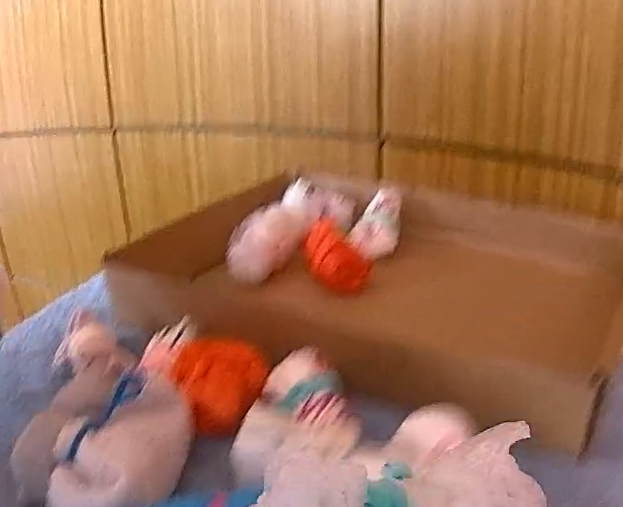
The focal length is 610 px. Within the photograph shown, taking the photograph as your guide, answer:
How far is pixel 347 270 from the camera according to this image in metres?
0.438

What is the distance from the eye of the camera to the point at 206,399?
301 millimetres

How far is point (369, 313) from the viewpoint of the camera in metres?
0.423

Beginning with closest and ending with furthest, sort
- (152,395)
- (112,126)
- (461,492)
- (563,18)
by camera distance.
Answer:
(461,492) < (152,395) < (563,18) < (112,126)

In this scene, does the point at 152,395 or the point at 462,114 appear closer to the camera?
the point at 152,395

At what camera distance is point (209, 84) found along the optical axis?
2.021ft

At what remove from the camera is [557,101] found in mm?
443

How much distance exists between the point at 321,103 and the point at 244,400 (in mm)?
331

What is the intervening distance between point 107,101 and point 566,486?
25.72 inches

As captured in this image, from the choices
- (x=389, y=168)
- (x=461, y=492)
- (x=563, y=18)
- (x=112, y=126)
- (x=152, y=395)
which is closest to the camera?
(x=461, y=492)

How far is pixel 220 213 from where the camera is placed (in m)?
0.502

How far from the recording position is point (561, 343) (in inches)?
14.69

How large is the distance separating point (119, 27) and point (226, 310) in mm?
452

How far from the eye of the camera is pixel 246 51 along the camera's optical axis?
579 millimetres

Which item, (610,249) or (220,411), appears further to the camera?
(610,249)

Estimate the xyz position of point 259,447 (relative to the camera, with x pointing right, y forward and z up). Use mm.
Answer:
(-24, 260, -84)

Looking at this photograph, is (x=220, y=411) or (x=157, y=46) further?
(x=157, y=46)

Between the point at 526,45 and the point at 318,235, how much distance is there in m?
0.219

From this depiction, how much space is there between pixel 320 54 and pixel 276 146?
0.104 meters

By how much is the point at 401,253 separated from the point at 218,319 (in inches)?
7.36

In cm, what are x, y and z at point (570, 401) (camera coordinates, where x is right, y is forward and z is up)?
(11.8, 26.0, -6.5)

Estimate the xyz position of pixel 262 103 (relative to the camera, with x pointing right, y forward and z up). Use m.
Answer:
(-0.049, 0.590, 0.147)

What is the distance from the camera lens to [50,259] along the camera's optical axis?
35.43 inches
